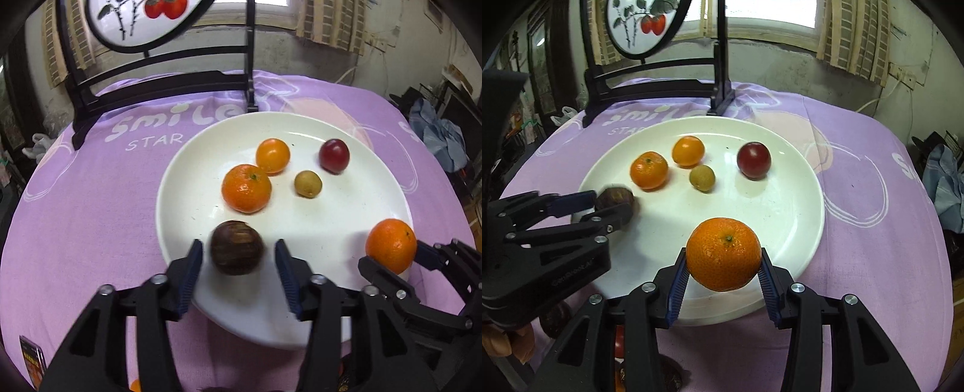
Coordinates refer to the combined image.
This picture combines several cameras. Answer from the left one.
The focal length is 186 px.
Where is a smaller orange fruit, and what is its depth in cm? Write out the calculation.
Location: (273, 156)
Edge pixels: (259, 144), (286, 167)
Size in the image = √((286 − 259)² + (167 − 144)²) = 35 px
Physical size ≈ 3.5 cm
Depth = focal length × physical size / size in the image = 186 × 3.5 / 35 = 18.6 cm
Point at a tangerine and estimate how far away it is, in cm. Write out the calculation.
Location: (247, 188)
Edge pixels: (222, 181), (270, 196)
Size in the image = √((270 − 222)² + (196 − 181)²) = 50 px
Physical size ≈ 4.3 cm
Depth = focal length × physical size / size in the image = 186 × 4.3 / 50 = 16.0 cm
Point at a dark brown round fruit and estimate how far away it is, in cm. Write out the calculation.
Location: (236, 247)
Edge pixels: (209, 247), (264, 247)
Size in the image = 264 − 209 = 55 px
Physical size ≈ 3.9 cm
Depth = focal length × physical size / size in the image = 186 × 3.9 / 55 = 13.2 cm
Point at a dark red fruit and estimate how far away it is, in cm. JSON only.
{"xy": [334, 156], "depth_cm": 17.9}
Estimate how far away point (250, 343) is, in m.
0.11
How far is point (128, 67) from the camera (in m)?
0.22
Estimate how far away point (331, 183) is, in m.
0.19
